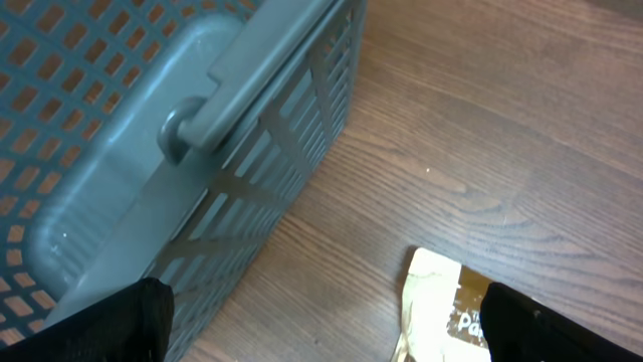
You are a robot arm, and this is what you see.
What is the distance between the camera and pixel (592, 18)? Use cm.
36.5 centimeters
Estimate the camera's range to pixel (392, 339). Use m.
0.327 meters
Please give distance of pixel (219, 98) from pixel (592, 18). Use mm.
461 millimeters
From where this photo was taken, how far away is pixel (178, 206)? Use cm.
9.3 centimeters
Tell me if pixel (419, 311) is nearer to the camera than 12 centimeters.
no
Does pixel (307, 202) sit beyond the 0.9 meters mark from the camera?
no
